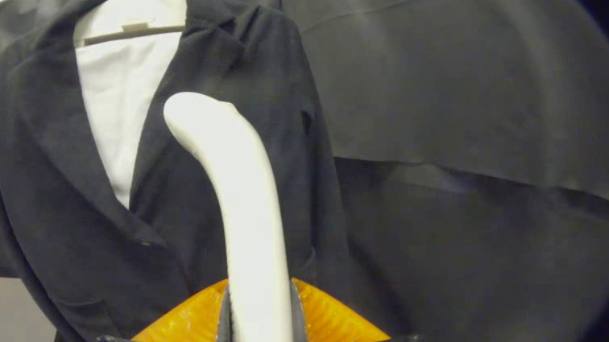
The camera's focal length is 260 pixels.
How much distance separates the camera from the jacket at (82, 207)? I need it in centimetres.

~16.6cm

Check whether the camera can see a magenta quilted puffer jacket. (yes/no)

no

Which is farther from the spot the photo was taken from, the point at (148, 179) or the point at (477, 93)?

the point at (477, 93)

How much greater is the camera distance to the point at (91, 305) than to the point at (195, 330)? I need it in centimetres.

~9.1cm

